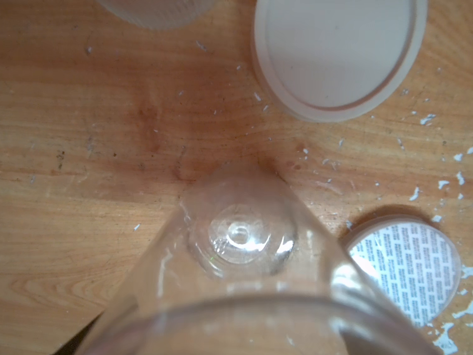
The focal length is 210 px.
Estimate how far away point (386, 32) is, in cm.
10.1
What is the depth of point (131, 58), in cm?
11.8
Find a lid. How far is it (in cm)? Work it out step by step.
Pixel: (335, 51)
Opposite edges: (254, 60), (413, 60)
Size in the image = 413 - 254 = 159 px
Actual size ≈ 7.7 cm
Depth = focal length * actual size / size in the image = 210 * 7.7 / 159 = 10.2 cm
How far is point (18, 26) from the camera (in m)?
0.114
